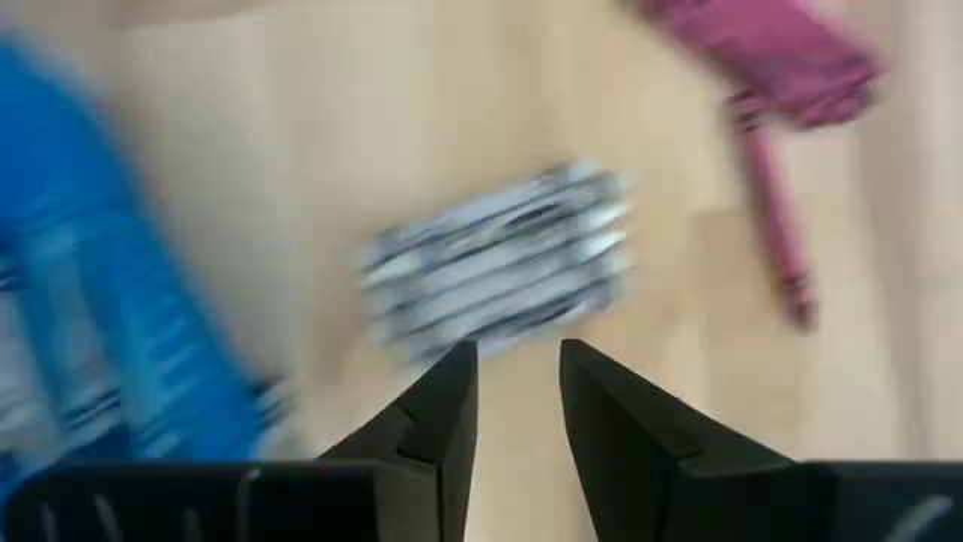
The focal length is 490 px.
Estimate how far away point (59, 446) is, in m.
0.152
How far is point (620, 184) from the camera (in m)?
0.174
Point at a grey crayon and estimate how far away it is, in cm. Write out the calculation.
Location: (563, 175)
Edge pixels: (362, 255), (592, 162)
Apparent size = √((592 - 362)² + (255 - 162)²) = 248 px
True size ≈ 8.4 cm
Depth = focal length · true size / apparent size = 490 · 8.4 / 248 = 16.6 cm
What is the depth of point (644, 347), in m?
0.180
